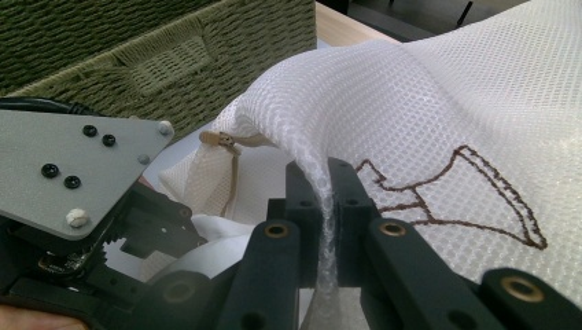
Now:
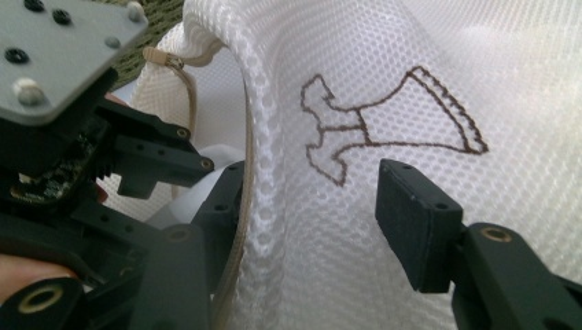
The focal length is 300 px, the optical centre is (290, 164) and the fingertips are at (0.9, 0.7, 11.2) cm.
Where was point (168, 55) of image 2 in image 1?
[220, 135]
